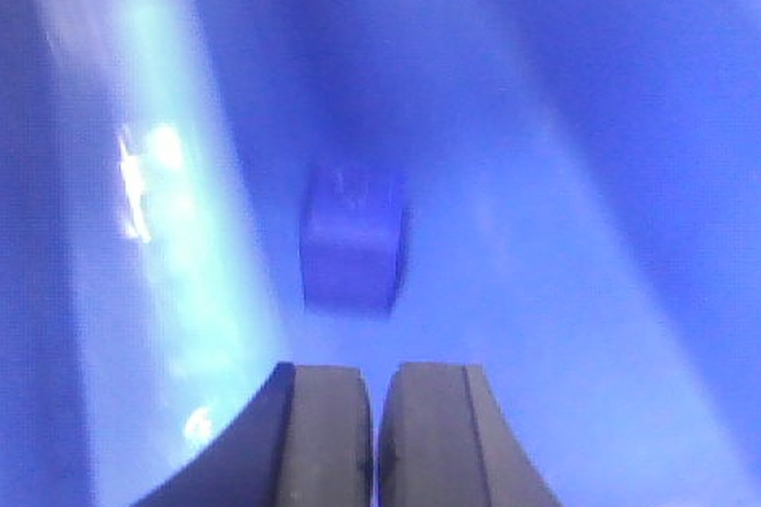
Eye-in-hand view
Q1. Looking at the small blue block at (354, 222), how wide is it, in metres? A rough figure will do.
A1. For the small blue block at (354, 222), the width is 0.04m.

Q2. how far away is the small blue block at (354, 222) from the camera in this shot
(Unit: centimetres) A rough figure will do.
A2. In camera coordinates, the small blue block at (354, 222) has a depth of 34cm.

